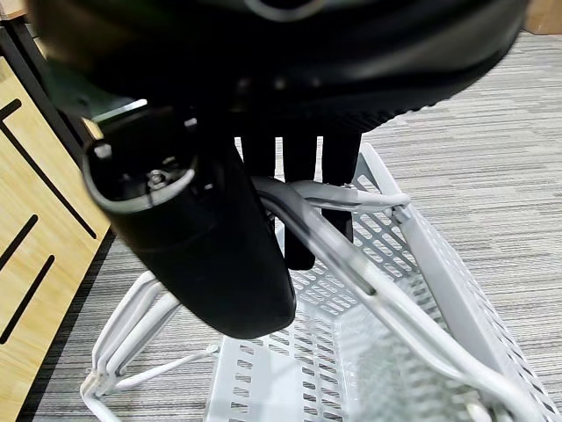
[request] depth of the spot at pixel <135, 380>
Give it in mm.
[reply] Approx. 228 mm.
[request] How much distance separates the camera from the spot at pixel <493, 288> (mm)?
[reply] Approx. 678 mm.
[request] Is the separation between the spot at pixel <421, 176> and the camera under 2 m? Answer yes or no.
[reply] Yes.
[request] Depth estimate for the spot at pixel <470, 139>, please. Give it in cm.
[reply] Approx. 115.8 cm.
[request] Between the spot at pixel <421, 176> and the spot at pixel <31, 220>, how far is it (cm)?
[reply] Approx. 117.7 cm.
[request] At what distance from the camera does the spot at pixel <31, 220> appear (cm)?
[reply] Approx. 58.3 cm.
